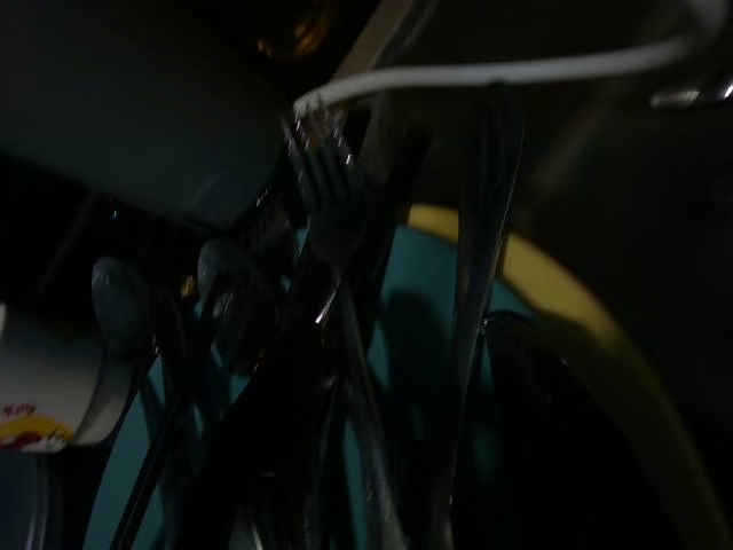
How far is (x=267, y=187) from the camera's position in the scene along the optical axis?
27.0 centimetres

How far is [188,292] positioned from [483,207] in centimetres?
16.9

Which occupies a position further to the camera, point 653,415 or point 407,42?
point 407,42

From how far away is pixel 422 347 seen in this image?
0.119 m

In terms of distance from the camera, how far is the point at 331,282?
12.8 cm

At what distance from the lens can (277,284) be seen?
0.167 m

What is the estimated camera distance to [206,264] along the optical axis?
20.2cm

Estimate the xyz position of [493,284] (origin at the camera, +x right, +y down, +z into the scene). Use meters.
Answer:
(0.029, 0.004, 0.107)

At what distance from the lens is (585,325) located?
96 mm

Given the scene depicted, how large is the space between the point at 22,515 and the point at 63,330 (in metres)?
0.130

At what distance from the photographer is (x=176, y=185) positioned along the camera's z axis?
0.255 meters

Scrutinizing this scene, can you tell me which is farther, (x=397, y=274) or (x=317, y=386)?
(x=397, y=274)

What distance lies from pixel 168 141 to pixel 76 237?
0.182 metres

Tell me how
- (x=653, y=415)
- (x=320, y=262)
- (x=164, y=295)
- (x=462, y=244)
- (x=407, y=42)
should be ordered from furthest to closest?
(x=407, y=42) > (x=164, y=295) > (x=320, y=262) > (x=462, y=244) > (x=653, y=415)

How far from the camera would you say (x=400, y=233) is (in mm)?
133

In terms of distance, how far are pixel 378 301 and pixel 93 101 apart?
0.174 meters

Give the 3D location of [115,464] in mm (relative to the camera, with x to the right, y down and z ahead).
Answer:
(-112, 88, 205)

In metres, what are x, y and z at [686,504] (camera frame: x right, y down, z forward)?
(0.053, 0.039, 0.075)

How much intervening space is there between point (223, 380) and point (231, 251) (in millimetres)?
57

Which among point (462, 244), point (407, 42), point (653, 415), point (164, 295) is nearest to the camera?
point (653, 415)

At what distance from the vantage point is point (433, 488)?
9.0cm

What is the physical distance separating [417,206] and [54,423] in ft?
0.848

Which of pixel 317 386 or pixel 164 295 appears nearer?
pixel 317 386
